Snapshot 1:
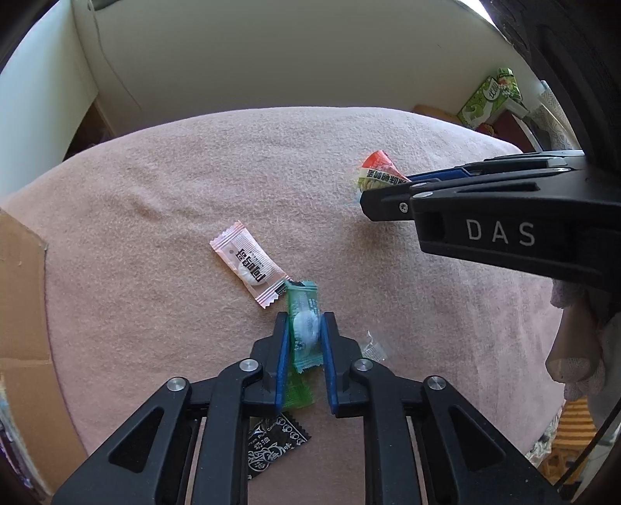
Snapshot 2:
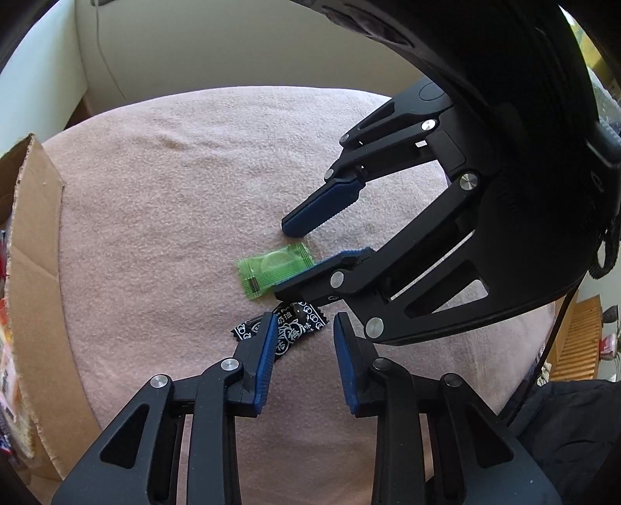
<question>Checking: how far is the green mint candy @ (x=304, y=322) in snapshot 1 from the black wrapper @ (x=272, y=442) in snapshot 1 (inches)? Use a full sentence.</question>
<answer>The green mint candy @ (x=304, y=322) in snapshot 1 and the black wrapper @ (x=272, y=442) in snapshot 1 are 2.7in apart.</answer>
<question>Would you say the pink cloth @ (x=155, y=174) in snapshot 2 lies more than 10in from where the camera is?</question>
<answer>No.</answer>
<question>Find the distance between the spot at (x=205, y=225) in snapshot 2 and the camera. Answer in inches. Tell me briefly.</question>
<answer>The depth of the spot at (x=205, y=225) in snapshot 2 is 5.6in.</answer>
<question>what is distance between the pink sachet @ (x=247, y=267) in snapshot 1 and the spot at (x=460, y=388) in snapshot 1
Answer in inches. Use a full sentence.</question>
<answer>The direct distance between the pink sachet @ (x=247, y=267) in snapshot 1 and the spot at (x=460, y=388) in snapshot 1 works out to 6.5in.</answer>
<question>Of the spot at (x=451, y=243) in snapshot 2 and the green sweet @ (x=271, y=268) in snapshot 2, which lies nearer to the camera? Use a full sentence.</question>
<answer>For the spot at (x=451, y=243) in snapshot 2 versus the green sweet @ (x=271, y=268) in snapshot 2, closer to the camera is the spot at (x=451, y=243) in snapshot 2.</answer>
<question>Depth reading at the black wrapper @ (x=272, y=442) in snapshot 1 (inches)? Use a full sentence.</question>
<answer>From the look of it, the black wrapper @ (x=272, y=442) in snapshot 1 is 3.8in from the camera.</answer>
